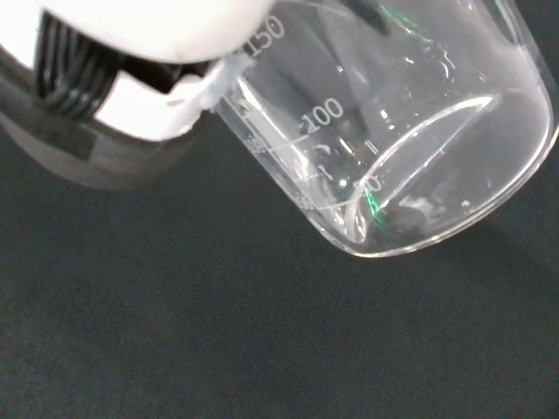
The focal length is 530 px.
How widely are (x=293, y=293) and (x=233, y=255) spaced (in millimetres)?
32

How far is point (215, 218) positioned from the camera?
24.5cm

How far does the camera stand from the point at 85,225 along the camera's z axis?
0.771ft

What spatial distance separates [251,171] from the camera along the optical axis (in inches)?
9.95

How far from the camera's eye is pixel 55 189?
236 millimetres

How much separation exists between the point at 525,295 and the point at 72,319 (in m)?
0.211

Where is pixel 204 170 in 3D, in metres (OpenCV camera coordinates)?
(-0.036, -0.019, 0.249)

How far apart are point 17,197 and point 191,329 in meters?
0.095

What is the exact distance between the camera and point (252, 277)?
243 mm

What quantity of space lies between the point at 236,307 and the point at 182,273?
1.12 inches

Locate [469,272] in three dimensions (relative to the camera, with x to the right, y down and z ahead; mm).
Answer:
(91, 30, 261)

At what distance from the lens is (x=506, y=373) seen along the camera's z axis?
255 millimetres

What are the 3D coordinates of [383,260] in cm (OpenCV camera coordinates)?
(4.9, 2.4, 25.5)

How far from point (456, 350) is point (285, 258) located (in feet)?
0.301

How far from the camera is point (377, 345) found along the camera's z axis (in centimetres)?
24.7

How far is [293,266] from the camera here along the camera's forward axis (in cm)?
24.7

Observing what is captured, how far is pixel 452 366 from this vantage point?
0.252 metres
